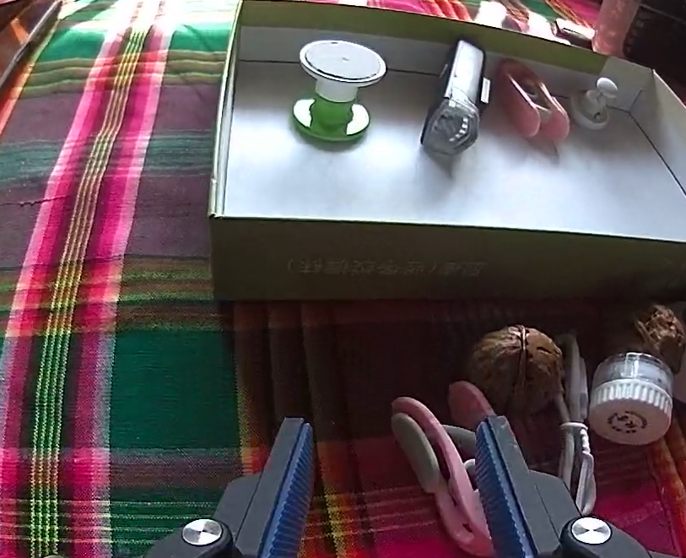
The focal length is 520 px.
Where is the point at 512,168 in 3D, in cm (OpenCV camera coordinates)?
(7.4, -4.9, 21.8)

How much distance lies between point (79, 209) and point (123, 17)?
160 millimetres

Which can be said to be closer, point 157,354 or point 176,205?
point 157,354

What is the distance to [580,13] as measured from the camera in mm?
402

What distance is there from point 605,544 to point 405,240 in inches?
3.65

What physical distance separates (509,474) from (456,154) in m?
0.154

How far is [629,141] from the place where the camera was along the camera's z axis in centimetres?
25.6

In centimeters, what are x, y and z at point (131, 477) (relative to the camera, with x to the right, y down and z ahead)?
(-5.6, 5.1, 12.1)

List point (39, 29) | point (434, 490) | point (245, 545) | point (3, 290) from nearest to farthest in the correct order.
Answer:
point (245, 545), point (434, 490), point (3, 290), point (39, 29)

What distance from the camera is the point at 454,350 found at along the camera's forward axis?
15.8 centimetres

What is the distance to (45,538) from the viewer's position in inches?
4.18

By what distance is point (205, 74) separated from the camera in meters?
0.228

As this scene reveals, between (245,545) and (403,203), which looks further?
(403,203)

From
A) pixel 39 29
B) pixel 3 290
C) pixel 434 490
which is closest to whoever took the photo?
pixel 434 490

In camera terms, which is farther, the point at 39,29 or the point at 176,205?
the point at 39,29

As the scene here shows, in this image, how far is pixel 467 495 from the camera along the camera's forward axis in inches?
4.55

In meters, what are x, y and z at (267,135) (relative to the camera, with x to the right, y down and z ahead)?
(-0.031, -0.058, 0.203)

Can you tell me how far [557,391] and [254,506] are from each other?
0.286 ft

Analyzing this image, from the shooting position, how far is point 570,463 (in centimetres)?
12.9

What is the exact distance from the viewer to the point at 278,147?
0.200 m

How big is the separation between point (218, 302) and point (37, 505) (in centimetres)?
8.1

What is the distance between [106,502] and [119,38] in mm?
235

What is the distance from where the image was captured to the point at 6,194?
17.0 centimetres
